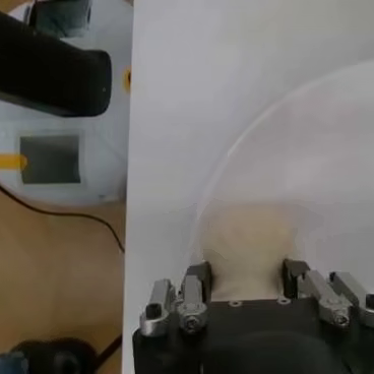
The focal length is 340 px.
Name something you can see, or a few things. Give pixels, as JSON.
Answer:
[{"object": "cream-white bun", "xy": [246, 244]}]

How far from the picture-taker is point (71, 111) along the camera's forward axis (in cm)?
82.2

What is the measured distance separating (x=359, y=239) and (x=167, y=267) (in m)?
0.147

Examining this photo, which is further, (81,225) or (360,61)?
(81,225)

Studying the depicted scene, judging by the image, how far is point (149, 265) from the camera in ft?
0.878

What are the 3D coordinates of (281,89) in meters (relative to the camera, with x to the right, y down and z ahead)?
(0.076, -0.078, 0.263)

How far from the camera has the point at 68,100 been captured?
797mm

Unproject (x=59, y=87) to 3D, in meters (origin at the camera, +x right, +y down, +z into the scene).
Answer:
(-0.275, -0.218, 0.773)

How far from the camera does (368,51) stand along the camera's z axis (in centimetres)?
25.0

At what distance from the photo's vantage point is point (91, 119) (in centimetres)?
83.2

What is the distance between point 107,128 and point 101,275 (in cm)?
47.4

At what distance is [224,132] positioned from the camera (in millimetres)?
268

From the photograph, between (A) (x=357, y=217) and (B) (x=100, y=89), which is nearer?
(A) (x=357, y=217)

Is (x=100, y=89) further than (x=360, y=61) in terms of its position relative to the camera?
Yes

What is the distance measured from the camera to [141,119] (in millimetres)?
283

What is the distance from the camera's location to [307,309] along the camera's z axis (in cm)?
15.1

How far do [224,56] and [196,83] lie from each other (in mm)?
32

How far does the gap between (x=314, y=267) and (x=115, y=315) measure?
0.910 meters
